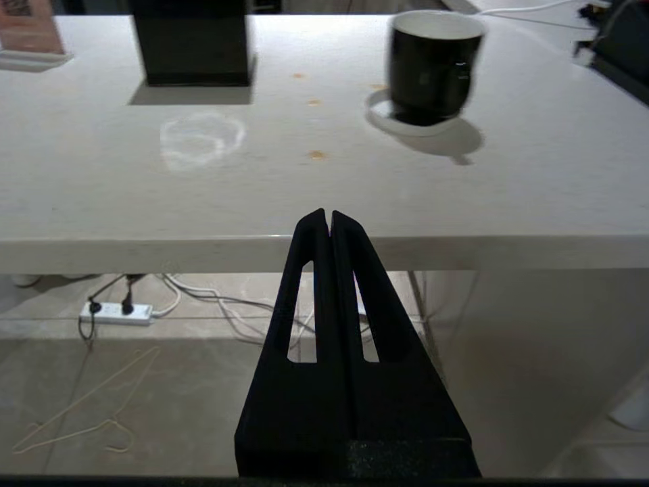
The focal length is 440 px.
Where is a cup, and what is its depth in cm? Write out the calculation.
Pixel: (432, 67)
Endpoints: (387, 64), (472, 72)
Apparent span = √((472 − 387)² + (72 − 64)²) = 85 px
True span ≈ 8.0 cm
Distance from the camera = focal length × true span / apparent span = 440 × 8.0 / 85 = 41.4 cm
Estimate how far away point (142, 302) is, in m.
1.377
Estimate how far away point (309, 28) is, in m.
0.721
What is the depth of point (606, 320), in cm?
52.1
